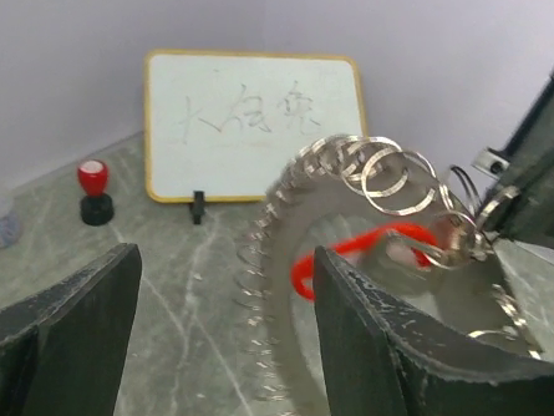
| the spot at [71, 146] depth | 668 millimeters |
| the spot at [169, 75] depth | 633 millimeters |
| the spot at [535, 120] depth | 207 millimeters |
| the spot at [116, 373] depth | 122 millimeters |
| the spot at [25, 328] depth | 81 millimeters |
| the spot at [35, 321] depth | 85 millimeters |
